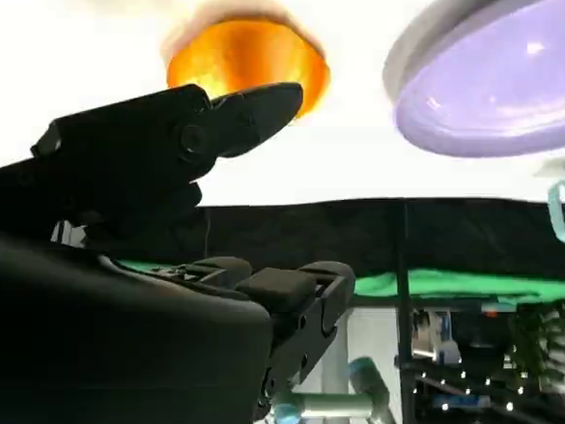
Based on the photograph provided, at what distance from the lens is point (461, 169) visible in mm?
433

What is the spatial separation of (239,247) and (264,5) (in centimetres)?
66.2

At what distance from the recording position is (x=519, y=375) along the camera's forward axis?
369.2 cm

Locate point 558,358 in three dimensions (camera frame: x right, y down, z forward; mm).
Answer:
(2569, 1368, 3460)

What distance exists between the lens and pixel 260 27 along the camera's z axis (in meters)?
0.208

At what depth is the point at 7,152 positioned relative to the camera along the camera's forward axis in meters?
0.365

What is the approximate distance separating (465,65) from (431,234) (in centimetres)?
62.5

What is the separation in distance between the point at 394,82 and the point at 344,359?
1.251m

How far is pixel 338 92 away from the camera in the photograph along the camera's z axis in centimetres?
28.4

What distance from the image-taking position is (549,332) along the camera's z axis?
350.4 cm

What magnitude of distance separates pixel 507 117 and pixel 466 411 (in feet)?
15.434

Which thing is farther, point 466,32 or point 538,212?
point 538,212

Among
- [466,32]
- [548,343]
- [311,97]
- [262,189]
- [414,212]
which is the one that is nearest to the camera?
[466,32]

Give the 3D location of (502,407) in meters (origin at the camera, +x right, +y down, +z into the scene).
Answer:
(2.344, 2.081, 3.942)

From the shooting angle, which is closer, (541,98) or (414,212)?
(541,98)

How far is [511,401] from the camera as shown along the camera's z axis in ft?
12.805

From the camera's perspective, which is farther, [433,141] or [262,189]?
[262,189]

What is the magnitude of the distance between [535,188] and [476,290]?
19.73 inches

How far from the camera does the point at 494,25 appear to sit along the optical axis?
187 millimetres

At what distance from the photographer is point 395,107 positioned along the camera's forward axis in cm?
25.2

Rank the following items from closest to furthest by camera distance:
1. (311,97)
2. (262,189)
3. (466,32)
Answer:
(466,32) < (311,97) < (262,189)

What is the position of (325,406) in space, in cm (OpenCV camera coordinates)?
(13.3, 59.5, 113.7)

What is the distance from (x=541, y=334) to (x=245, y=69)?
432.1 centimetres
